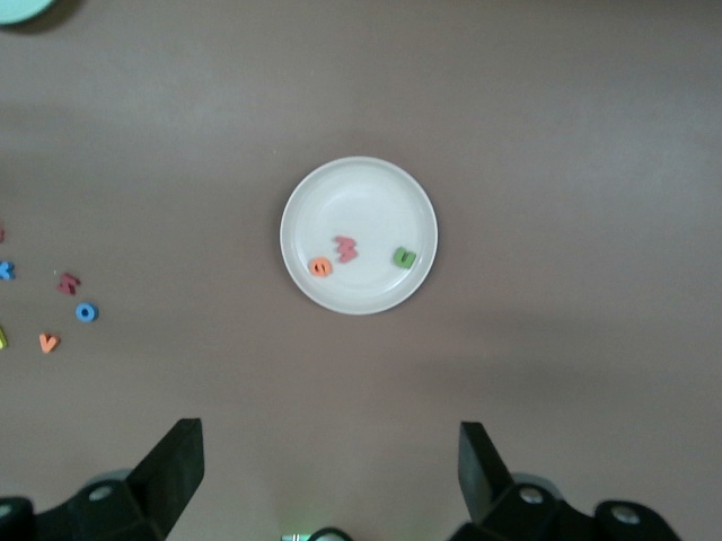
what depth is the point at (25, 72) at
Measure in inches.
21.2
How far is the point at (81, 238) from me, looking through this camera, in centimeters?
57.7
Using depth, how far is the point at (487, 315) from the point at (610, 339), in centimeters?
17.7
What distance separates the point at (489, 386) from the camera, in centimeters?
61.3
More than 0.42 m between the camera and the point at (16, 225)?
yep
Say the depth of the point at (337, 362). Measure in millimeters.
608
